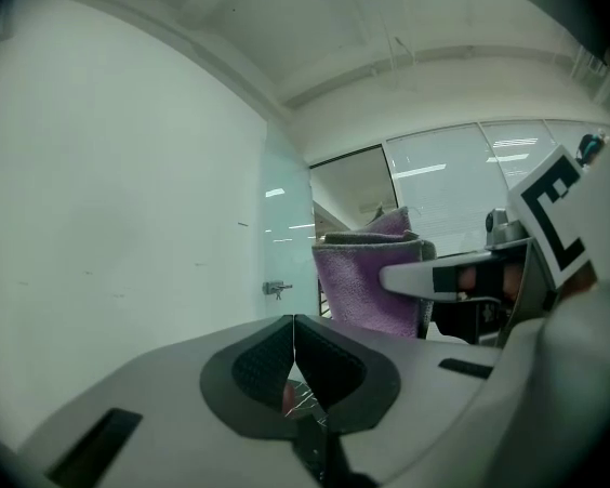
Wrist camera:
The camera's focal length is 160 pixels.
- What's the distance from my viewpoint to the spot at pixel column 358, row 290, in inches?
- ~6.7 inches.
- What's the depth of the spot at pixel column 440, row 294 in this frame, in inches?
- ~3.8 inches.
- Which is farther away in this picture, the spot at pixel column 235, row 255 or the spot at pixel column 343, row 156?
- The spot at pixel column 343, row 156.
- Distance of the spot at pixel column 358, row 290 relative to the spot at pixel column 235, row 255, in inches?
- ~35.3 inches.
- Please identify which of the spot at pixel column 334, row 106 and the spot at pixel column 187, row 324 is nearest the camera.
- The spot at pixel column 187, row 324.
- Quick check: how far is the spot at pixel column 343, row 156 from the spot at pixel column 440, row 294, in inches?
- ~78.2 inches.
